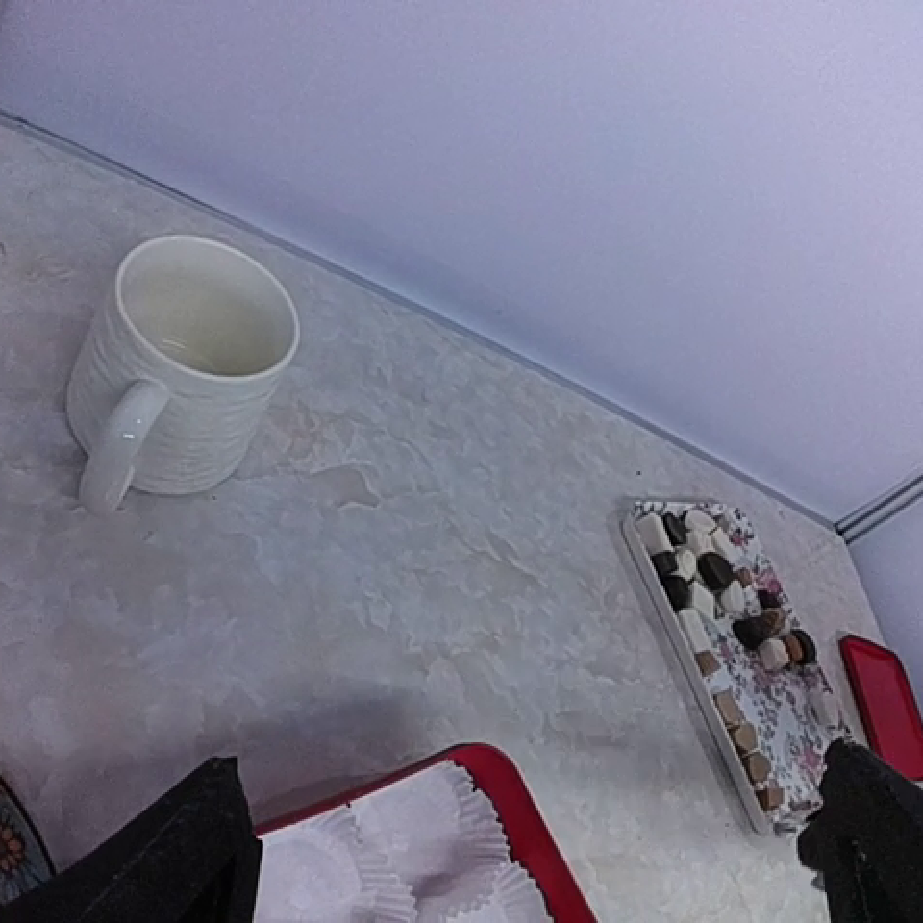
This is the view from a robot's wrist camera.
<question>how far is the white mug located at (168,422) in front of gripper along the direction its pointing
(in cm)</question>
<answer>About 17.8 cm, forward only.</answer>
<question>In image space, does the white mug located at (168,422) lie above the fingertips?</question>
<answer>Yes.</answer>
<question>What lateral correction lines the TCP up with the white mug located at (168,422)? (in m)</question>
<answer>It's 0.151 m left.</answer>
